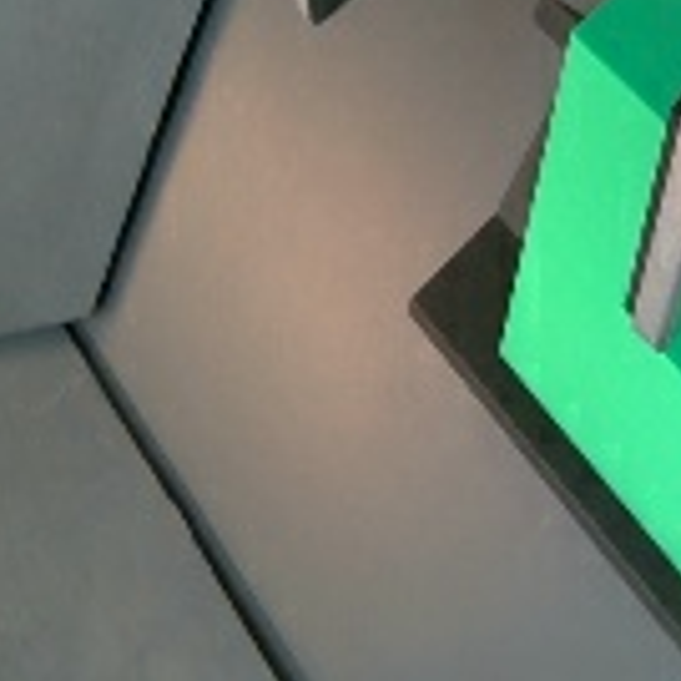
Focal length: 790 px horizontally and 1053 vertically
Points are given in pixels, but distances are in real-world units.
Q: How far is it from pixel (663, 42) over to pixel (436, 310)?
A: 10.9 cm
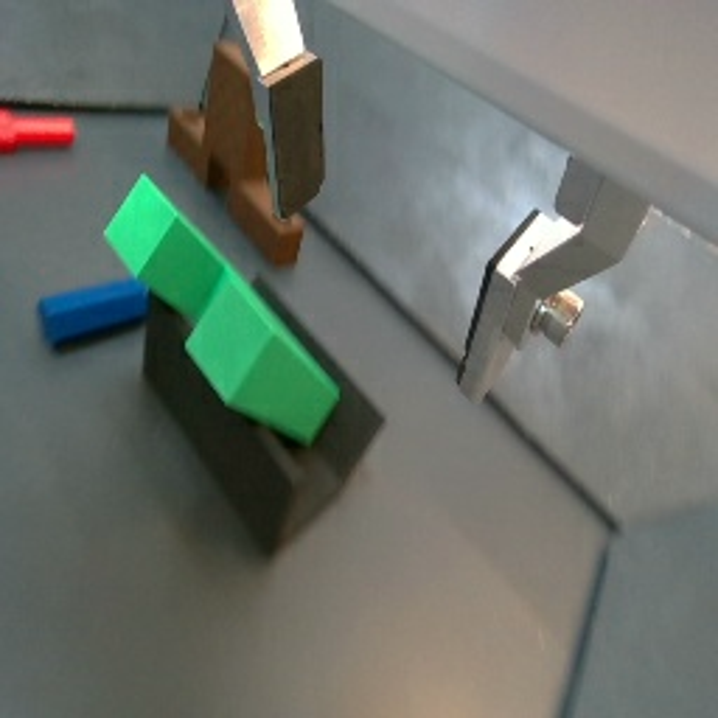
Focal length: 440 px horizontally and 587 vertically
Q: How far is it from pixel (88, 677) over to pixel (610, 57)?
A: 21.4 cm
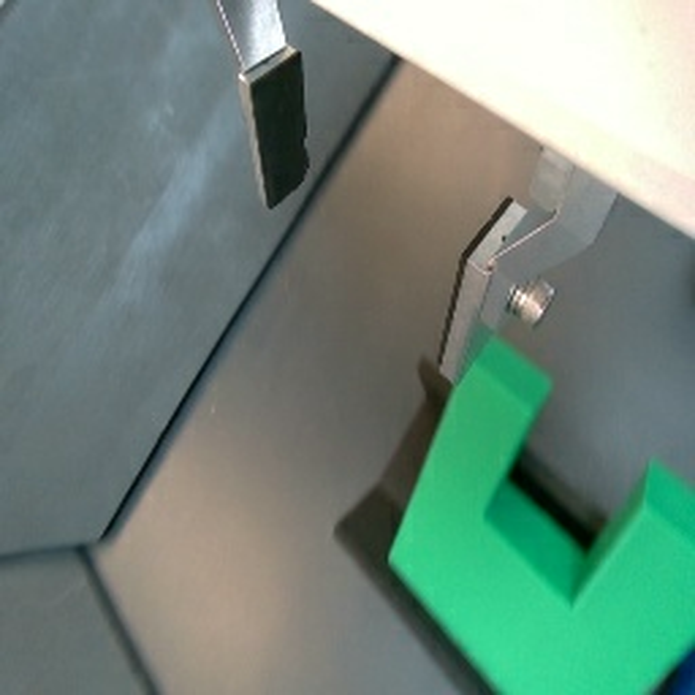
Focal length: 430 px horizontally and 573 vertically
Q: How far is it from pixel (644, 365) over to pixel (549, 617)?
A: 13.0 cm
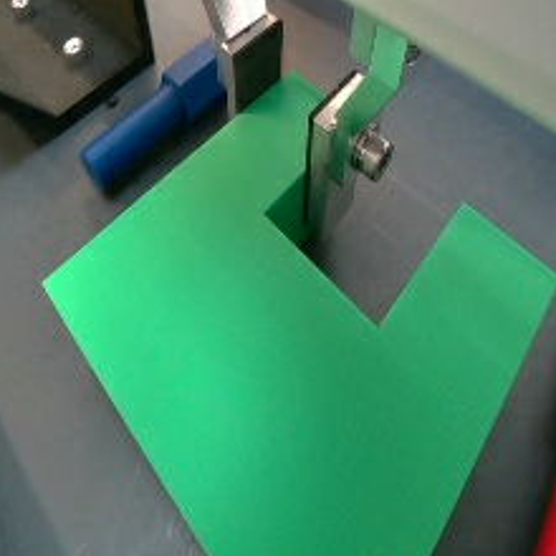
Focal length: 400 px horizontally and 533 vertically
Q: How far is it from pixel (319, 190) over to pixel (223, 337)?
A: 5.3 cm
